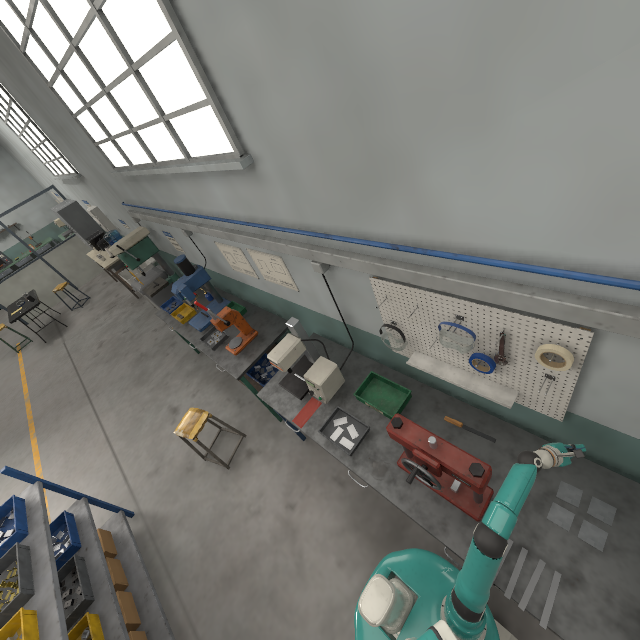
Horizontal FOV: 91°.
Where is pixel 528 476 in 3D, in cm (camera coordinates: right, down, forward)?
(67.3, 50.5, 100.9)

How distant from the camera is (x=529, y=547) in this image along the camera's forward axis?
132.5cm

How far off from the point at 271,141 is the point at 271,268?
1081mm

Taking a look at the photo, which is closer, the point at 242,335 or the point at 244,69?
the point at 244,69

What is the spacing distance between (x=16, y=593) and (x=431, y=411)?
265.7 centimetres

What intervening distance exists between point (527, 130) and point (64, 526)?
3803 millimetres

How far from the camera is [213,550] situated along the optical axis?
2.599 m

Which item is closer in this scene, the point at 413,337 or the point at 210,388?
the point at 413,337

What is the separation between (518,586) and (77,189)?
7635 mm

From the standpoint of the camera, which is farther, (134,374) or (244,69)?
(134,374)

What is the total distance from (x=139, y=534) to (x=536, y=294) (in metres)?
3.710

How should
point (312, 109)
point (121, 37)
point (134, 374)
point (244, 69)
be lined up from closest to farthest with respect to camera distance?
point (312, 109) → point (244, 69) → point (121, 37) → point (134, 374)

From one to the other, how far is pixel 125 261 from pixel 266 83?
11.686 feet

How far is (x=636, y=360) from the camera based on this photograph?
99.0 centimetres

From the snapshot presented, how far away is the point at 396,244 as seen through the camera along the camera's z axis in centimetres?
128.4

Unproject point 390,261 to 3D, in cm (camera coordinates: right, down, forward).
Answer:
(31.6, -26.2, 140.0)

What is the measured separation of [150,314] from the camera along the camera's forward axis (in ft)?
19.267

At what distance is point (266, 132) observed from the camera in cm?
136.0

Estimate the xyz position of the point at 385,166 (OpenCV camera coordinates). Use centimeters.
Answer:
(22.8, -53.5, 108.9)

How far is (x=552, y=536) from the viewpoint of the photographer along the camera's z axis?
132.3 centimetres

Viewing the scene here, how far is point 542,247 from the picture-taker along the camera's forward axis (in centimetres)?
93.2

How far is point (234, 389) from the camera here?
3.775 metres

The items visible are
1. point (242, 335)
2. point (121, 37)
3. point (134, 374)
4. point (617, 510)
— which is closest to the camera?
point (617, 510)
